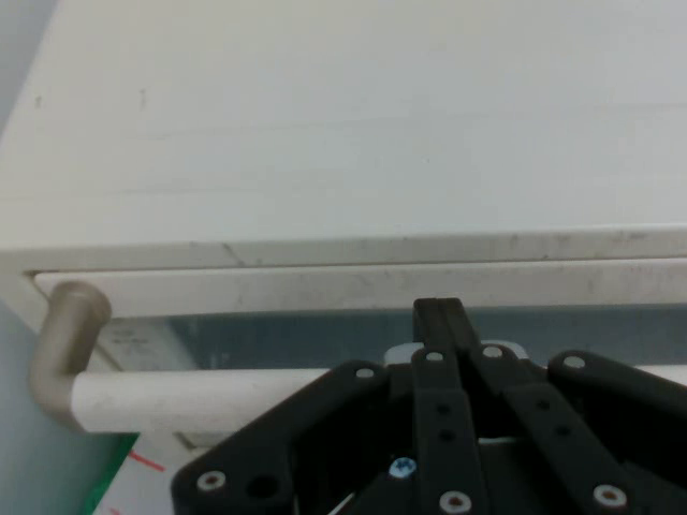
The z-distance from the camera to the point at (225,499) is 101mm.
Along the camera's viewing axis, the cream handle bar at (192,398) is 202mm out.
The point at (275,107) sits 247mm from the camera.
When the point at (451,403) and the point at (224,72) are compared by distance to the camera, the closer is the point at (451,403).
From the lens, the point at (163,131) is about 245mm away.
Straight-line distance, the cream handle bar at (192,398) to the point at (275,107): 112mm.
